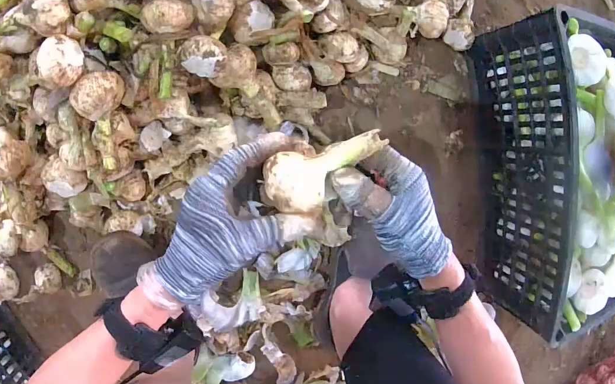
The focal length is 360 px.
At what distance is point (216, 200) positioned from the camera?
0.263 m

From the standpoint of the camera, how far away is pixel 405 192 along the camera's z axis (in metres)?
0.278

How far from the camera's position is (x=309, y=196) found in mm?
273

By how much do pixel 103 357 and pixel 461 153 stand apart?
1.859 feet

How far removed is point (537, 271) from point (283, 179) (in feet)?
1.369

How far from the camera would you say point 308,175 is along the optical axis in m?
0.274

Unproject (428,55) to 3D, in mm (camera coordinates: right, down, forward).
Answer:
(200, -214, 524)

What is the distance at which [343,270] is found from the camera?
1.647 feet

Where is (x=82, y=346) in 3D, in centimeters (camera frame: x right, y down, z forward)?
(-18.4, 13.2, 24.0)

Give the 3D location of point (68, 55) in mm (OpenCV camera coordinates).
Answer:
(-216, -135, 266)

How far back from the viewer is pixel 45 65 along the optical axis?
0.825ft

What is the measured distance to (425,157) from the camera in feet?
1.824

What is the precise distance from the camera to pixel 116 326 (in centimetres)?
25.3

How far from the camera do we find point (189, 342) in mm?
320
